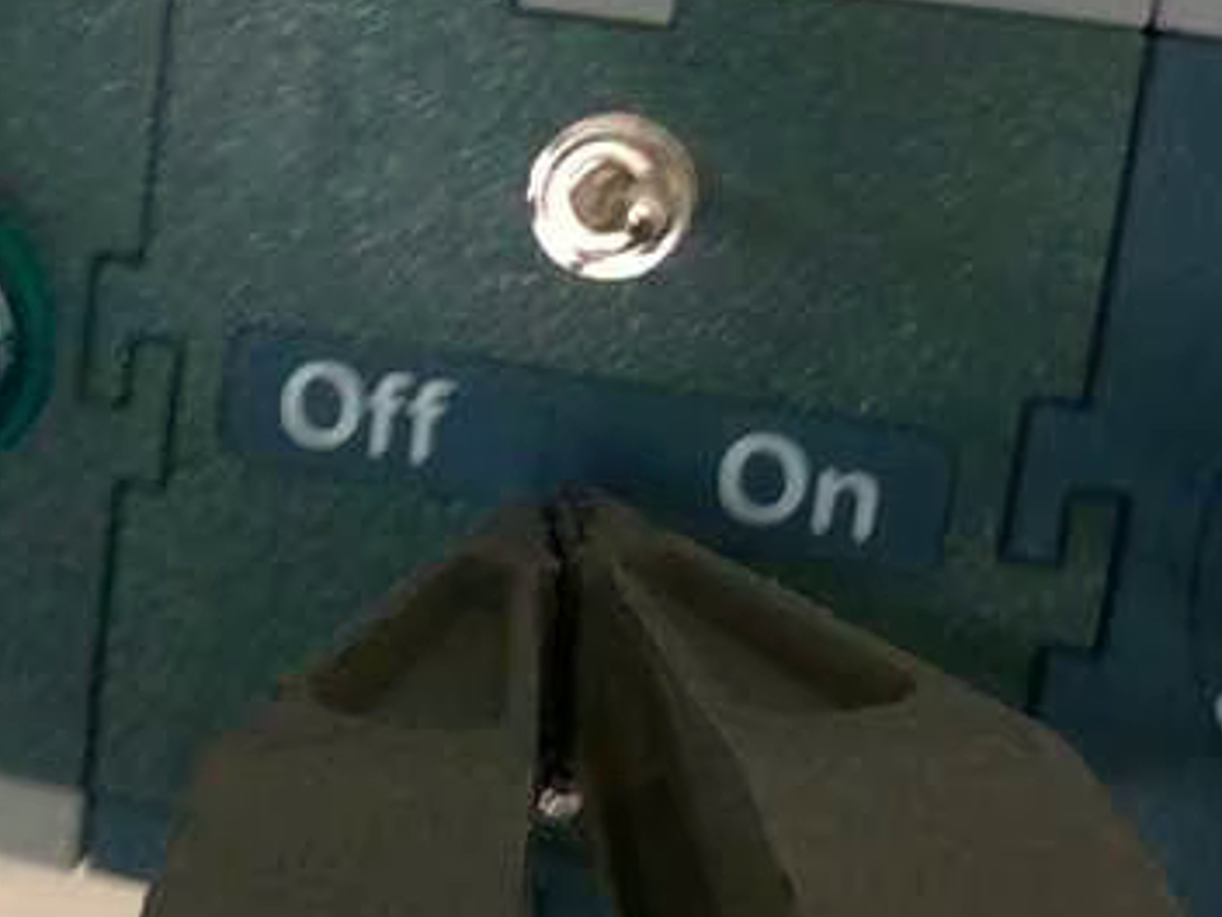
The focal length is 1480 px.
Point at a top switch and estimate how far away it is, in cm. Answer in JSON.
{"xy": [616, 196], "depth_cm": 15.3}
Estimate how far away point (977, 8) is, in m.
0.146
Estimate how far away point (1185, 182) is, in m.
0.143
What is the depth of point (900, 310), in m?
0.149
